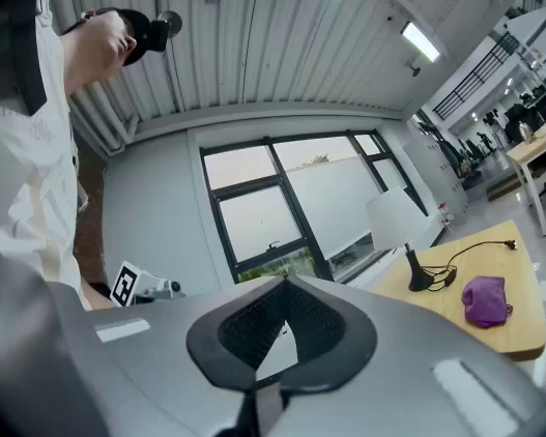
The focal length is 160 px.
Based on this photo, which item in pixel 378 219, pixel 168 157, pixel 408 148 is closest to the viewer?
pixel 378 219

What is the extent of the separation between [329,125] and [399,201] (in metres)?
2.500

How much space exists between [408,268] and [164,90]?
2478mm

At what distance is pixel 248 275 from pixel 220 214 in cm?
71.0

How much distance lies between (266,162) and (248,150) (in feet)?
1.035

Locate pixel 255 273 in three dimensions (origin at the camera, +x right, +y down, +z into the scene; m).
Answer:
(-0.188, 0.586, 1.635)

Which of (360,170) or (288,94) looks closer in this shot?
(288,94)

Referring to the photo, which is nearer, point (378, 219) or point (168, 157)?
point (378, 219)

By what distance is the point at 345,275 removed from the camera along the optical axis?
1.778 meters

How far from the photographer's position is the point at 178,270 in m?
1.245

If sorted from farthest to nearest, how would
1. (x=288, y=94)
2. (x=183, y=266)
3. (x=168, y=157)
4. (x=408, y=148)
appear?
(x=408, y=148), (x=288, y=94), (x=168, y=157), (x=183, y=266)

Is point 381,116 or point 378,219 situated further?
point 381,116

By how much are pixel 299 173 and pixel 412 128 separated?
3.875m

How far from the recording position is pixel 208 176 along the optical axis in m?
1.824

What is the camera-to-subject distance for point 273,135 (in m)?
2.110

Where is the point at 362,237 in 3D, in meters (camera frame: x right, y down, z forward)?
(1.229, 0.290, 1.985)

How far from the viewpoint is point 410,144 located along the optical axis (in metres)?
2.135

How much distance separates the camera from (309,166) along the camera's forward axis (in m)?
2.158

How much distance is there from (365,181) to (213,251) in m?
2.429

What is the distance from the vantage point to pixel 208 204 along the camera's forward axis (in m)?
1.447

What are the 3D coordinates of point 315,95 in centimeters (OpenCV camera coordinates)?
(62.7, -186.7, 190.5)

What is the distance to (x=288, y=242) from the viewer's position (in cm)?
176.7

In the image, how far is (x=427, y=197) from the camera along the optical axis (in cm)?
216.4
